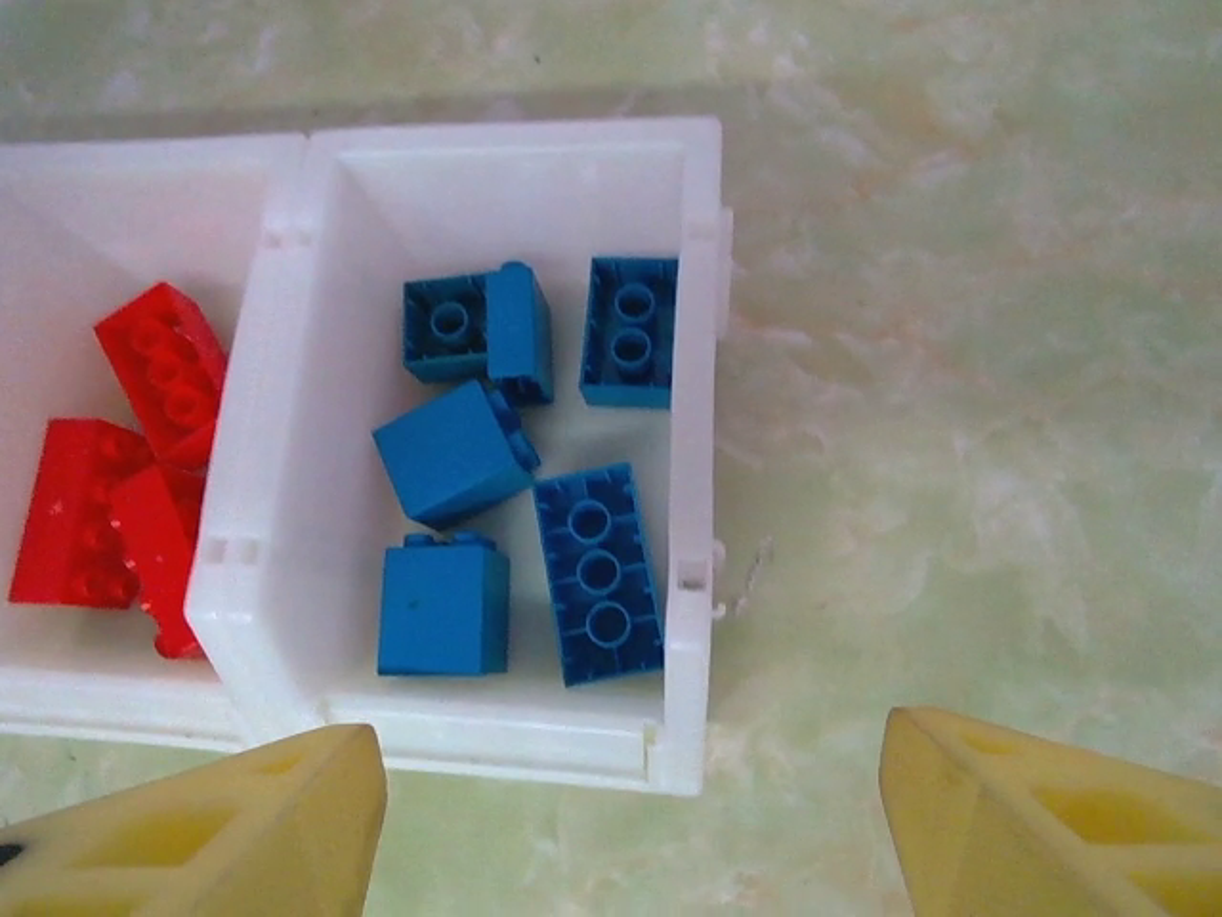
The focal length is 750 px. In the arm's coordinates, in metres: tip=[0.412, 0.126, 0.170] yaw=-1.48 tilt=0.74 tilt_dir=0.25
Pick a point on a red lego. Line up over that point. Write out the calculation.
Red lego: at (69, 558)
Spot straight below the gripper: (684, 719)
Gap right in the picture ≈ -0.203 m
Gap up in the picture ≈ 0.052 m
Picture right, in the arm's axes = (cos(yaw), sin(yaw)) = (cos(-1.48), sin(-1.48)) = (0.091, -0.996)
Picture up, in the arm's axes = (-sin(yaw), cos(yaw)) = (0.996, 0.091)
Move = gap right × picture right + gap up × picture up = -0.203 × (0.091, -0.996) + 0.052 × (0.996, 0.091) = (0.033, 0.207) m
New position = tip + move = (0.412, 0.126) + (0.033, 0.207) = (0.445, 0.333) m
Distance to move = √(0.033² + 0.207²) = 0.210 m
Already lined up (within 0.02 m)? 0.210 ≥ 0.02, so no
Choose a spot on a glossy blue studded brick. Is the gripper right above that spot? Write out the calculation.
Glossy blue studded brick: at (443, 591)
Spot straight below the gripper: (684, 719)
Gap right in the picture ≈ -0.072 m
Gap up in the picture ≈ 0.037 m
Picture right, in the arm's axes = (cos(yaw), sin(yaw)) = (cos(-1.48), sin(-1.48)) = (0.091, -0.996)
Picture up, in the arm's axes = (-sin(yaw), cos(yaw)) = (0.996, 0.091)
Move = gap right × picture right + gap up × picture up = -0.072 × (0.091, -0.996) + 0.037 × (0.996, 0.091) = (0.030, 0.075) m
New position = tip + move = (0.412, 0.126) + (0.030, 0.075) = (0.442, 0.201) m
Distance to move = √(0.030² + 0.075²) = 0.081 m
Lined up (within 0.02 m)? 0.081 ≥ 0.02, so no
